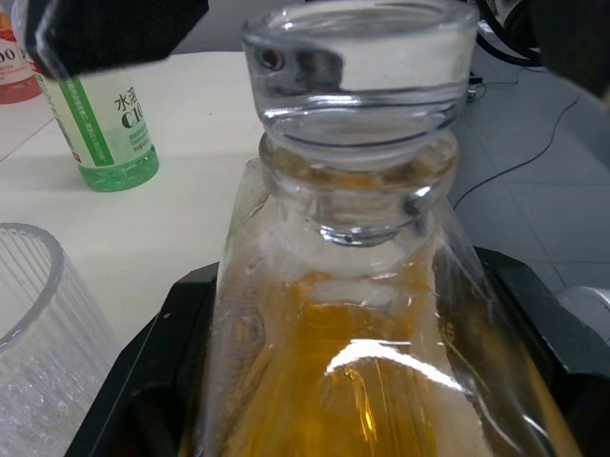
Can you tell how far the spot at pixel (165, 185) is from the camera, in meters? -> Measured from the camera, the spot at pixel (165, 185) is 0.311 m away.
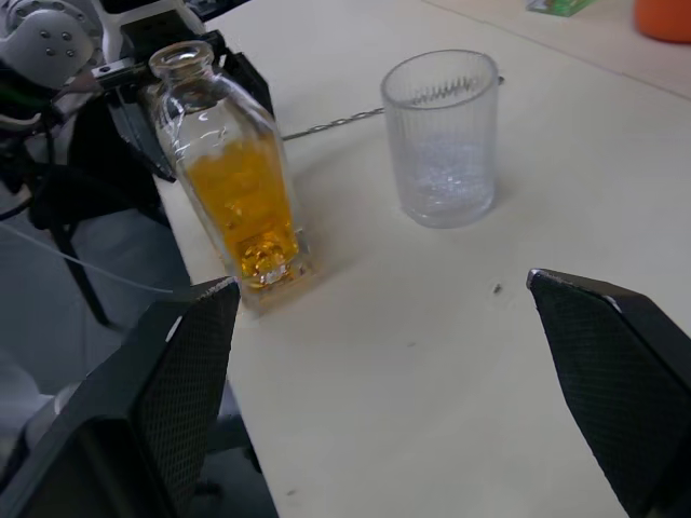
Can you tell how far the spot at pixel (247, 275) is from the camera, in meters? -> Measured from the camera, the spot at pixel (247, 275) is 0.254 m away.
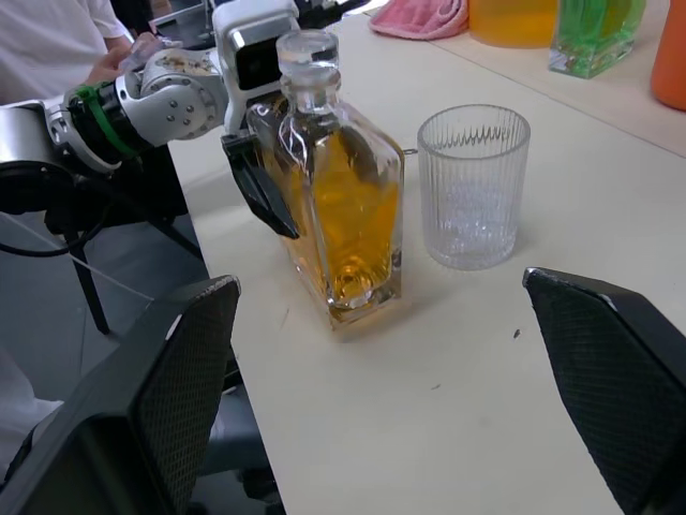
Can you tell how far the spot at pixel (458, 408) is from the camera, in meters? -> Measured from the camera, the spot at pixel (458, 408) is 0.232 m away.
